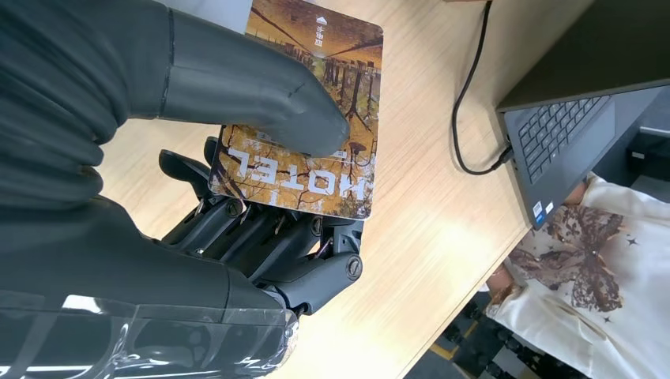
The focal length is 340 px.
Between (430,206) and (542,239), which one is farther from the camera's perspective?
(542,239)

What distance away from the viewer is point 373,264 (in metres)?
0.377

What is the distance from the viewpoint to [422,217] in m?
0.396

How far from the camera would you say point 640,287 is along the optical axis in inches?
26.69

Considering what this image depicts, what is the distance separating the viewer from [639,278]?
0.686 metres

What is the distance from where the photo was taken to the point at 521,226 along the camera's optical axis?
0.525 meters

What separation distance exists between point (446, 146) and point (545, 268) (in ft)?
1.919

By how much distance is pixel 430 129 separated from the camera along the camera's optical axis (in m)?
0.354

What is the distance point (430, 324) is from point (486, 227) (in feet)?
0.532

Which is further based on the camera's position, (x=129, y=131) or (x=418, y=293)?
(x=418, y=293)

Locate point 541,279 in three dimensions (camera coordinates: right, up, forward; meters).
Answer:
(0.474, -0.196, 0.768)

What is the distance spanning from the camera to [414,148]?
0.350 meters

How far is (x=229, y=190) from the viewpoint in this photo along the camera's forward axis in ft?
0.378

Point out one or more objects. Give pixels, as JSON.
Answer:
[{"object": "card", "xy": [362, 104]}]

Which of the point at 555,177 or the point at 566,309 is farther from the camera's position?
the point at 566,309

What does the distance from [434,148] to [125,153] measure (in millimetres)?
285

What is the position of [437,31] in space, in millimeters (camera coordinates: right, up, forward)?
(96, 151, 314)

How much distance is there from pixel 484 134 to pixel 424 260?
0.169 metres
